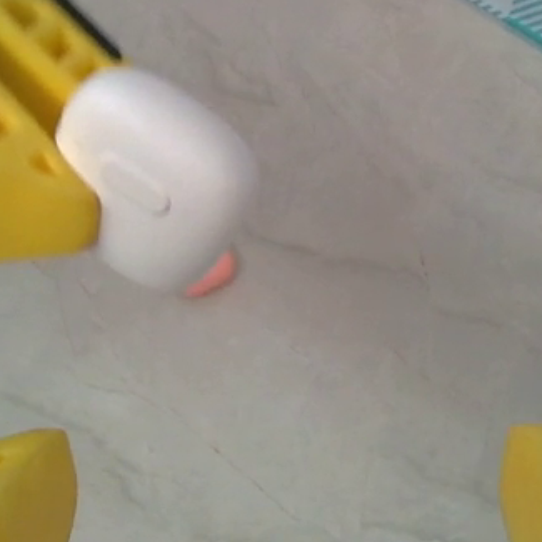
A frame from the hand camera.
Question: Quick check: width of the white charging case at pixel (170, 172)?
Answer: 4.3 cm.

